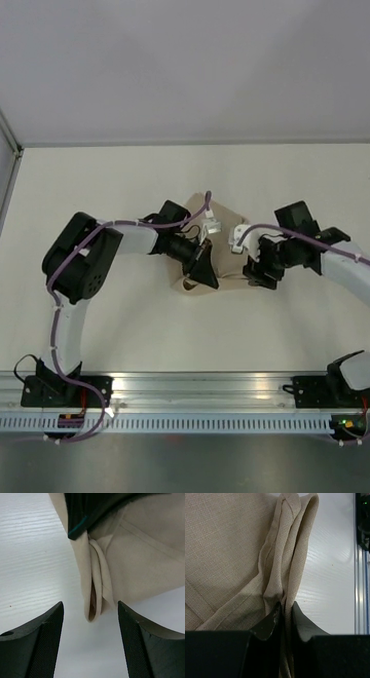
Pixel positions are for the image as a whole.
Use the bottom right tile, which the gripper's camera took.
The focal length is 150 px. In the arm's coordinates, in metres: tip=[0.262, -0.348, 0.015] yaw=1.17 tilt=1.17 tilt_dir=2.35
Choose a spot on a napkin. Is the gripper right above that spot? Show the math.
Napkin: pixel (219, 550)
Going straight down, the gripper lands at: (279, 605)
Offset right in the image ≈ -0.063 m
Offset up in the image ≈ 0.042 m
Image right, in the arm's axes = (cos(yaw), sin(yaw)) = (cos(1.17), sin(1.17)) = (0.390, 0.921)
Image up, in the arm's axes = (-sin(yaw), cos(yaw)) = (-0.921, 0.390)
Move = offset right × image right + offset up × image up = -0.063 × (0.390, 0.921) + 0.042 × (-0.921, 0.390) = (-0.063, -0.042) m
Goal = tip + move = (0.262, -0.348) + (-0.063, -0.042) = (0.199, -0.390) m
Distance to move = √((-0.063)² + (-0.042)²) = 0.076 m
Lined up (within 0.02 m)? 0.076 ≥ 0.02, so no
